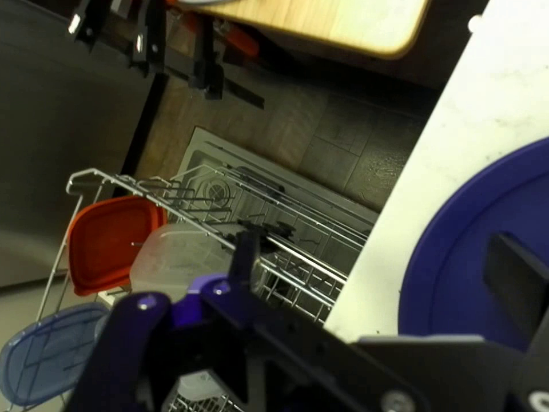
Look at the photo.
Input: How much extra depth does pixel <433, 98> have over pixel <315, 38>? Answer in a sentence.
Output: The front-to-back separation from pixel <315, 38> back to pixel <433, 98> is 27.1 in.
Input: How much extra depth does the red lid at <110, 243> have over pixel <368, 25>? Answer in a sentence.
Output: The front-to-back separation from pixel <368, 25> back to the red lid at <110, 243> is 12.7 in.
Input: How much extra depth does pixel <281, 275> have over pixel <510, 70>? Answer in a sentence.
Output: The front-to-back separation from pixel <510, 70> back to pixel <281, 275> is 11.3 in.
